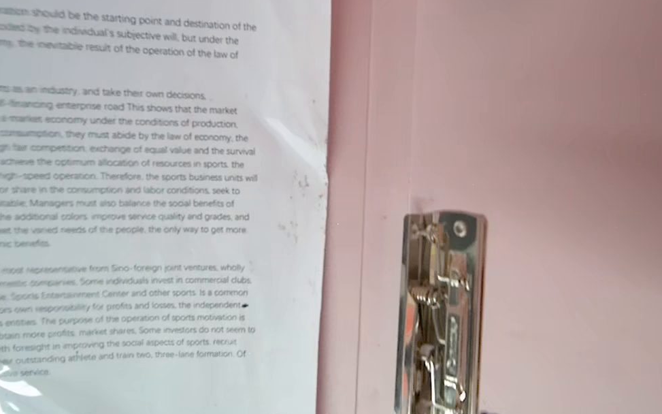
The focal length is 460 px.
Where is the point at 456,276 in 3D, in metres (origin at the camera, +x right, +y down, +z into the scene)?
(0.052, 0.026, 0.185)

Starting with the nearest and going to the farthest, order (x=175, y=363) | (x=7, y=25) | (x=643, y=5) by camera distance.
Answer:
(x=643, y=5) < (x=7, y=25) < (x=175, y=363)

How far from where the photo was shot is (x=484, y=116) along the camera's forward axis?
0.181m

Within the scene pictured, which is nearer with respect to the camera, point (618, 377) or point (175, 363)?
point (618, 377)

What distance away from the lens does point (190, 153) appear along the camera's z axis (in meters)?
0.200

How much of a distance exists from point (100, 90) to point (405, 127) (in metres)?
0.123

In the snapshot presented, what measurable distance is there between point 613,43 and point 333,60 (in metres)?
0.115

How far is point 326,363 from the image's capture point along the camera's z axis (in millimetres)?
217

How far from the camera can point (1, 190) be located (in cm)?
19.3

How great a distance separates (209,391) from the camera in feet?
0.733

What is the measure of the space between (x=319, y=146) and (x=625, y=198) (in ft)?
0.404

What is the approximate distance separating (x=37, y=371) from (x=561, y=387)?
216 millimetres

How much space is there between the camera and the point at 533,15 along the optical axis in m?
0.170

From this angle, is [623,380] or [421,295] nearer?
[623,380]

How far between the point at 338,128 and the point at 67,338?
0.143 metres

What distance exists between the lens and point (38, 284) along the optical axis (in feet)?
0.673

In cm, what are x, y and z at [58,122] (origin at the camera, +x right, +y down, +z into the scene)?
(-10.5, -3.2, 19.0)

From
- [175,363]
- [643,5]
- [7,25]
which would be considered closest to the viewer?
[643,5]

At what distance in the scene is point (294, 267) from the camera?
21.4cm

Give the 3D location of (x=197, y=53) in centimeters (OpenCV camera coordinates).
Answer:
(-5.4, -6.0, 19.3)

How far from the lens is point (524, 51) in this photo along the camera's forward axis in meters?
0.172

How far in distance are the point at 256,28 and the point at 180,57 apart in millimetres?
33

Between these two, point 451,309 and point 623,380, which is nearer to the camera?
point 623,380
